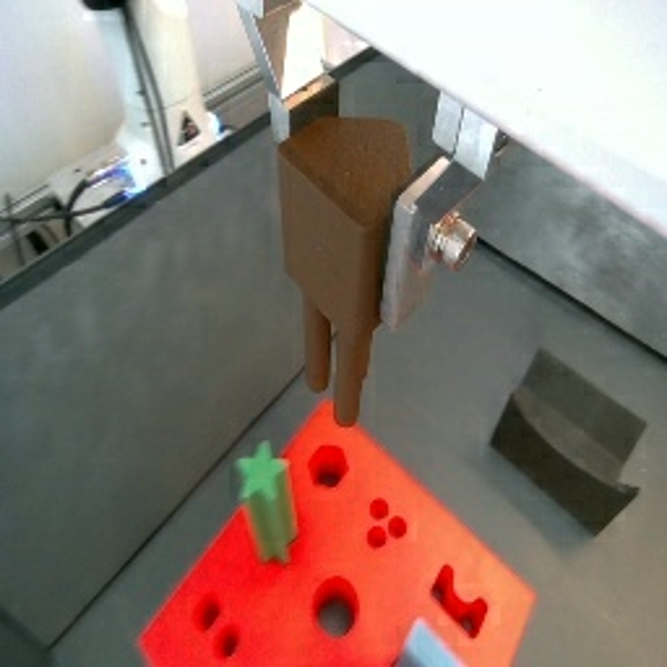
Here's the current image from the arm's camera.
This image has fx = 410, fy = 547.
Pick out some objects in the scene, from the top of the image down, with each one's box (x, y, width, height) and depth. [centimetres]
- black curved block: [492, 352, 154, 182], 45.1 cm
- red board with holes: [141, 401, 393, 266], 35.4 cm
- green star-shaped peg: [237, 440, 60, 123], 28.1 cm

